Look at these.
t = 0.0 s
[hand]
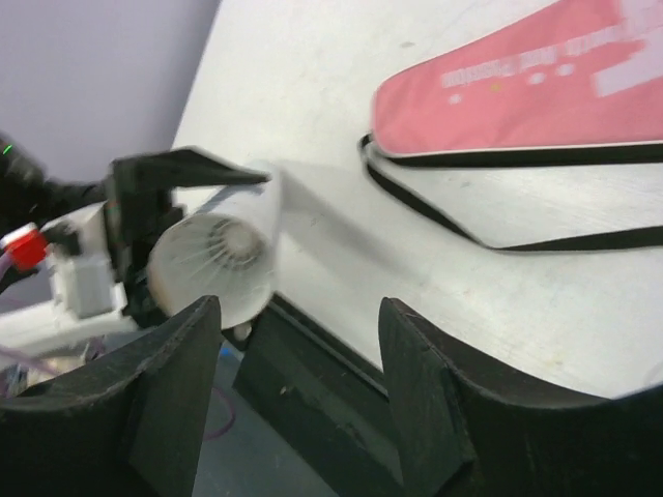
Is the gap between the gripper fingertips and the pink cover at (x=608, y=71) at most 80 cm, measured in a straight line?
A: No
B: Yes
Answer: B
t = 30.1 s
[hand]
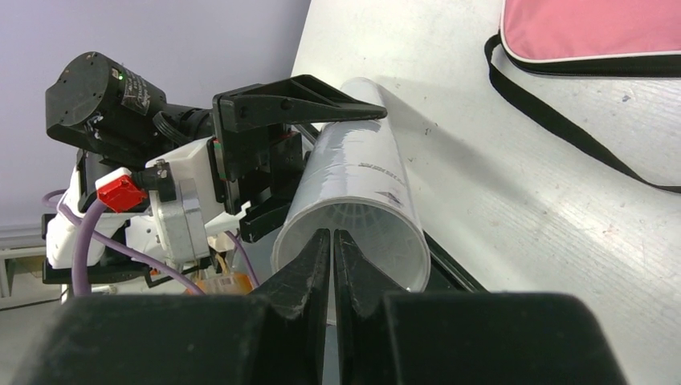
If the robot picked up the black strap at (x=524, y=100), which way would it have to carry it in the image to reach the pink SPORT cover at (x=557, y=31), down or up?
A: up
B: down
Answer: A
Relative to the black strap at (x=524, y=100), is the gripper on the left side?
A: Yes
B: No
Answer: A
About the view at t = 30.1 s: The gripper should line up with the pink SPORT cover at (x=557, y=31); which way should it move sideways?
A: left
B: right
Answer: B
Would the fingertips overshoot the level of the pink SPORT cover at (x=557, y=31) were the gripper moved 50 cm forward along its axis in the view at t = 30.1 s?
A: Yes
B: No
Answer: A
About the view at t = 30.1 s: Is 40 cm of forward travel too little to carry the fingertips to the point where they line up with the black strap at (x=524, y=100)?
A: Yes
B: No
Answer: B
